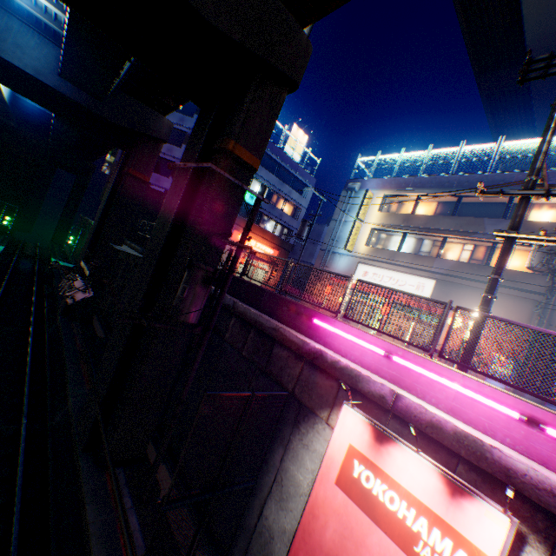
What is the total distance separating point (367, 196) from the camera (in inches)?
914

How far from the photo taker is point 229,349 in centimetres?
952

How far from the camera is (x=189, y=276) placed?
7.37 m

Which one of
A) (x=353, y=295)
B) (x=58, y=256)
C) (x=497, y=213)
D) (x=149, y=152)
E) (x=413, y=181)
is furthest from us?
(x=58, y=256)

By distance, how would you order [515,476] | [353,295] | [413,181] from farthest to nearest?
[413,181]
[353,295]
[515,476]

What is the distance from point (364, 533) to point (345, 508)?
42cm

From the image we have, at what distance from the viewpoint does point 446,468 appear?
13.7 ft

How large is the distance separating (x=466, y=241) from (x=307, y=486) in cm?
1842

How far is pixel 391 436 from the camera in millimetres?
4723

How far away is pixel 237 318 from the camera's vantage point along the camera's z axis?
31.7 feet

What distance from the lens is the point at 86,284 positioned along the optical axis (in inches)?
239

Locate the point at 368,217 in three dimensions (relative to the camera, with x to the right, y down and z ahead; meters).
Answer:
(7.63, -5.07, 23.36)

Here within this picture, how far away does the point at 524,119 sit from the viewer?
92.8ft

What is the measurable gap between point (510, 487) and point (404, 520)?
1.93 metres

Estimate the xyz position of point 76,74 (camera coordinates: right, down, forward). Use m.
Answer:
(-10.59, -10.72, 14.63)

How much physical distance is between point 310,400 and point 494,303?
15.0 metres

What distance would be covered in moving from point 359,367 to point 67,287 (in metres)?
6.35

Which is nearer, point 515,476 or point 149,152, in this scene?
point 515,476

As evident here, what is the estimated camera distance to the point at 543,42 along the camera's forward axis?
1989 cm

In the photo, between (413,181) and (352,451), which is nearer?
(352,451)

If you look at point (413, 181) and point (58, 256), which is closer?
point (413, 181)

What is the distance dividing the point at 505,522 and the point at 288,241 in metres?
33.3

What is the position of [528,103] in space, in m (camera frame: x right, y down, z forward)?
(23.93, -16.63, 26.55)
